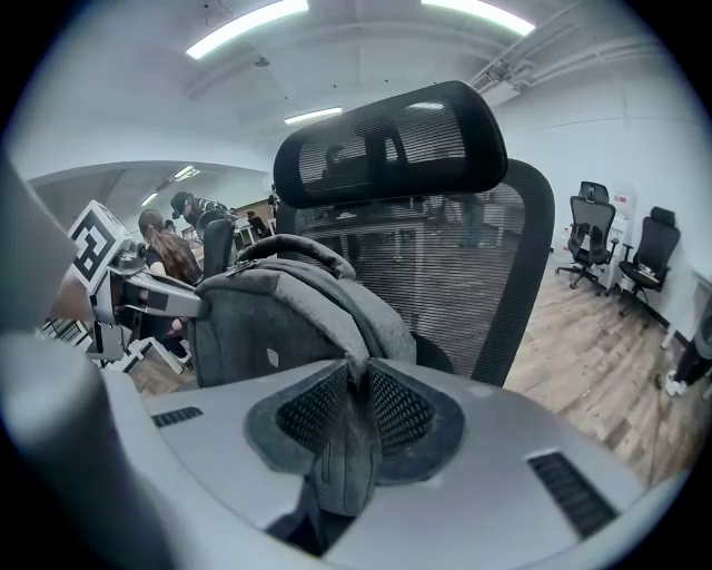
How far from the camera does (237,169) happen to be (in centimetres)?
322.3

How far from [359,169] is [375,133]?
6.4 centimetres

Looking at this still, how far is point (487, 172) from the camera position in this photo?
0.480ft

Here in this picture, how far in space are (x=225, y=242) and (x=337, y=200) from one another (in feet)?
3.195

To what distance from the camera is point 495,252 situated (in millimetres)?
204

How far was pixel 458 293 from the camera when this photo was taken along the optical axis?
0.231 meters

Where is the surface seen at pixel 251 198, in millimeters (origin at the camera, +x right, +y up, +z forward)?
(-3368, 2578, 4485)

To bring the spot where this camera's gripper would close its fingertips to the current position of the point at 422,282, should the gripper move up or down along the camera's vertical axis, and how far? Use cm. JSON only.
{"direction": "up", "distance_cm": 5.0}

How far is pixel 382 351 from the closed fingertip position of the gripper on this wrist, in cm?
3.1

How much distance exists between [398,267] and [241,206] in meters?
6.140

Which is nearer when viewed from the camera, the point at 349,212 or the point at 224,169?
the point at 349,212

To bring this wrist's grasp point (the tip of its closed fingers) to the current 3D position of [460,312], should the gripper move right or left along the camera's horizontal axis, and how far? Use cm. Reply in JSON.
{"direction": "right", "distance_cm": 16.2}

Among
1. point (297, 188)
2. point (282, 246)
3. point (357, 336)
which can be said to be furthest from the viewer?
point (297, 188)

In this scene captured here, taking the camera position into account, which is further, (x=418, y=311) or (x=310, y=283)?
(x=418, y=311)

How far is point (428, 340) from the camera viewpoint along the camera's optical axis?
24.9 centimetres

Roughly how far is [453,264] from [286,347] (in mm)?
239

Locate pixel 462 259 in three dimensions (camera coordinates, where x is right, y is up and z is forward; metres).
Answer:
(0.152, 0.030, 0.224)

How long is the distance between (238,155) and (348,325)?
5.104m

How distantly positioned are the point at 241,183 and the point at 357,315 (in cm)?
624.7

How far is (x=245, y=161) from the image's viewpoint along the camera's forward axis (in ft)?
10.698

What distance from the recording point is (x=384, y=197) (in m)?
0.250

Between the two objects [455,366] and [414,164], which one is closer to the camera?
[414,164]

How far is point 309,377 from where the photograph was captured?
8.0 cm

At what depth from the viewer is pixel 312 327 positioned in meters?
0.122

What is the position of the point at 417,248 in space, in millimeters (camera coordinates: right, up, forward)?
(90, 48, 246)

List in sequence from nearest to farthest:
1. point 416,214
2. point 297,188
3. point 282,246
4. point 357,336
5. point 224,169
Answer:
point 357,336
point 282,246
point 416,214
point 297,188
point 224,169

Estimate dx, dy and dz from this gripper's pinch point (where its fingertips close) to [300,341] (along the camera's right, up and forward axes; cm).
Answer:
(-3.9, 0.4, 2.0)
